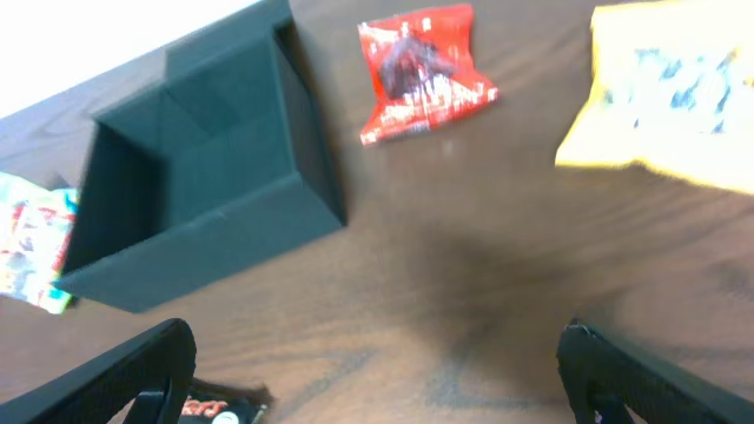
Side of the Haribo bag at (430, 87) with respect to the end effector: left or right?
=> Right
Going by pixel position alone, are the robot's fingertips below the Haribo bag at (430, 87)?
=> Yes
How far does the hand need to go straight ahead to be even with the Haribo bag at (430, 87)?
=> 0.249 m
